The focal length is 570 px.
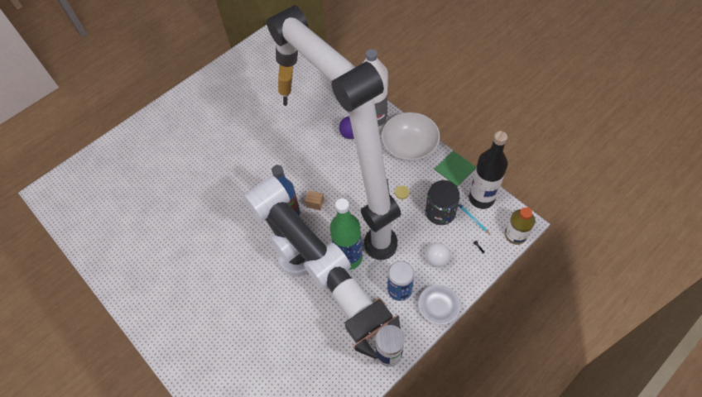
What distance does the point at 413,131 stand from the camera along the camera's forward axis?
69.01 inches

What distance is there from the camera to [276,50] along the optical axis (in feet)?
4.595

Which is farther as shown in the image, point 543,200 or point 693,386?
point 543,200

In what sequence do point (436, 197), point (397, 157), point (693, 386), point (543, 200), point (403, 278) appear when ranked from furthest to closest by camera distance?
point (543, 200) > point (693, 386) > point (397, 157) > point (436, 197) > point (403, 278)

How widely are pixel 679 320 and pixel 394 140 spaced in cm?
91.2

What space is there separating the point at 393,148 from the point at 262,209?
535mm

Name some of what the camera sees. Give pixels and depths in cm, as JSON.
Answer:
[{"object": "bottle", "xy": [389, 345], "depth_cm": 121.6}, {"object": "cap", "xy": [401, 192], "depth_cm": 164.1}, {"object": "block", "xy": [314, 200], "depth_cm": 161.0}, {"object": "bowl", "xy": [411, 136], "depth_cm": 174.7}]

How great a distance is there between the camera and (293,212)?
138.1cm

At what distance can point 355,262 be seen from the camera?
1512mm

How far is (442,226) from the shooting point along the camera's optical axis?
1.594 metres

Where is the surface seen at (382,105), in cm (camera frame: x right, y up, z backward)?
(9.0, 27.1, -164.8)

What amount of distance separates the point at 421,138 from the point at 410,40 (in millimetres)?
1284

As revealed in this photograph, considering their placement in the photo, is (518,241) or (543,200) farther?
(543,200)

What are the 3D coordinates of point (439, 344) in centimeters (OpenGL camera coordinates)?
(32.7, -54.1, -209.7)

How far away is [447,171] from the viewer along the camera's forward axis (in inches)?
66.00

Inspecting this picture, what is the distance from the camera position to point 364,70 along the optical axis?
1.061m

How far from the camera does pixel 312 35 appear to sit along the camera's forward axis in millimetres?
1228

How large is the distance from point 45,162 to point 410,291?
196.6 cm
